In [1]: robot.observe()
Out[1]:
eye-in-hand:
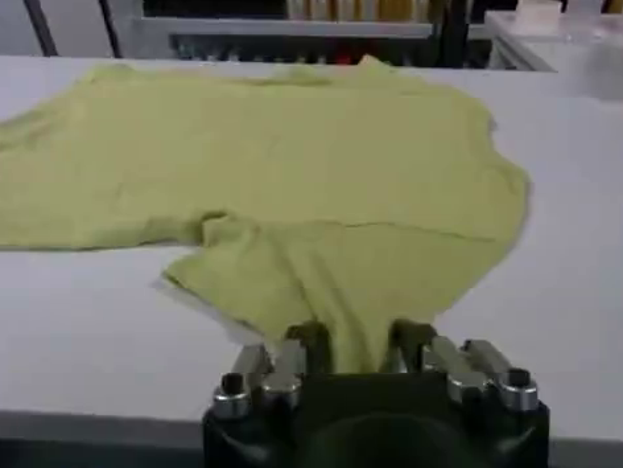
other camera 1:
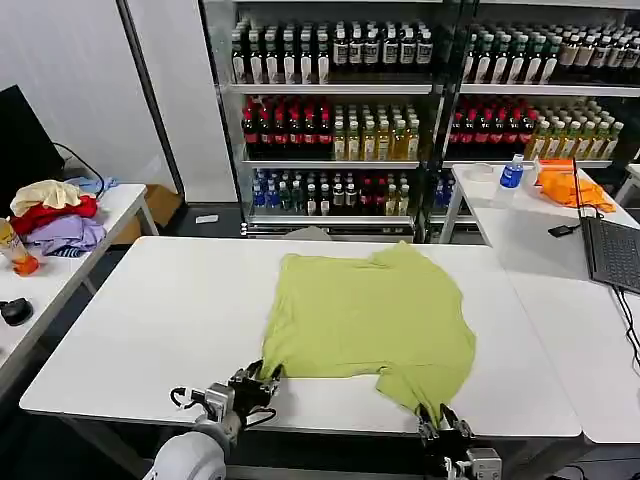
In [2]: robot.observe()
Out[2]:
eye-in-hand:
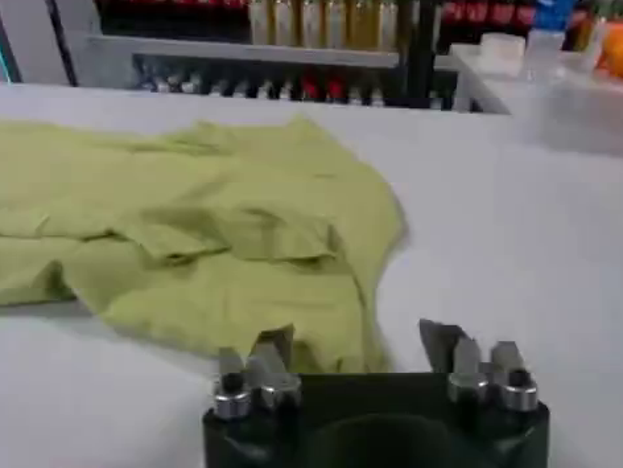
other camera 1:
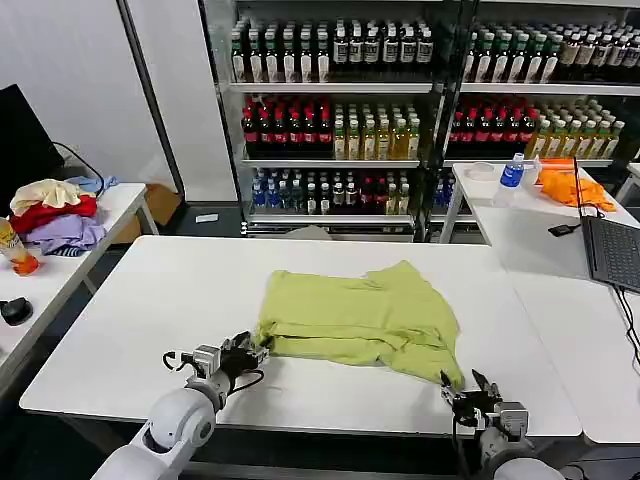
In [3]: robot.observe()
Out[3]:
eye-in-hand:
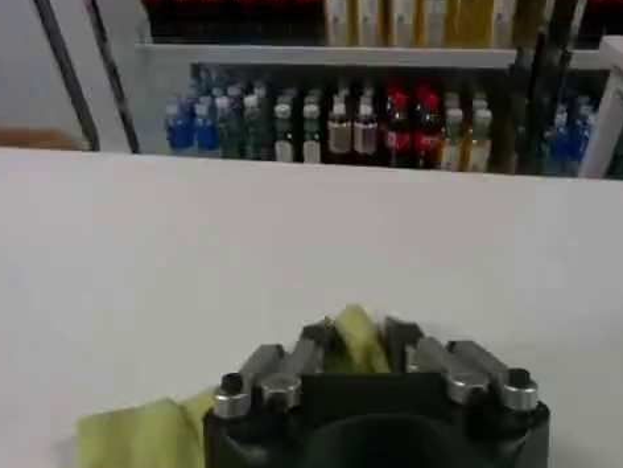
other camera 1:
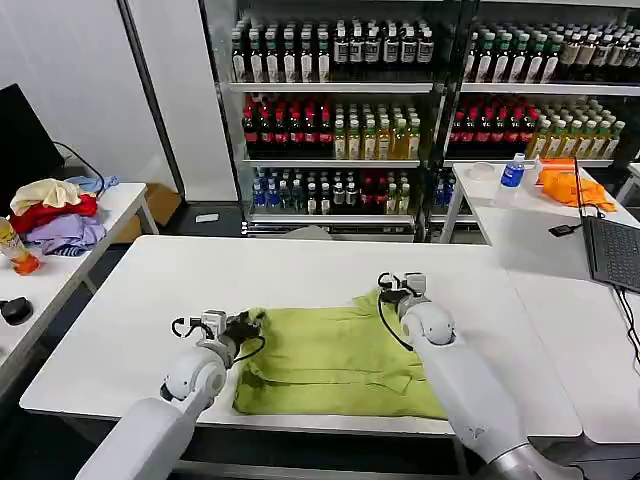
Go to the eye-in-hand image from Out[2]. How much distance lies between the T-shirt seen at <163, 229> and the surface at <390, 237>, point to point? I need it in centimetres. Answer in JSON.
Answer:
{"estimate_cm": 17.3}
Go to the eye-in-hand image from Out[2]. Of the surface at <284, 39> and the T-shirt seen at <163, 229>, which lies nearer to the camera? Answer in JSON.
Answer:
{"estimate": "T-shirt seen at <163, 229>"}
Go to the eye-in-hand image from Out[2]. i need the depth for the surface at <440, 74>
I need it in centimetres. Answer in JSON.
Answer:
{"estimate_cm": 128.5}
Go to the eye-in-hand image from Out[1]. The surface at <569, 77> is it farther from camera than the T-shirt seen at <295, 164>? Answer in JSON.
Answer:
{"estimate": true}
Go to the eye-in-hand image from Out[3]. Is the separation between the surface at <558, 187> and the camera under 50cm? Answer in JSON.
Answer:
{"estimate": true}
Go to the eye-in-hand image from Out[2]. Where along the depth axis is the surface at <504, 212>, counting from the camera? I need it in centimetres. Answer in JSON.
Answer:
{"estimate_cm": 38.9}
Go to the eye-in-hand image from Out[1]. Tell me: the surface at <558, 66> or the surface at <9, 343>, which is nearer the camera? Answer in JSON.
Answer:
{"estimate": "surface at <9, 343>"}
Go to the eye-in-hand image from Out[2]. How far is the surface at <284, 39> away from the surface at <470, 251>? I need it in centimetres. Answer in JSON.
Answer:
{"estimate_cm": 110.6}
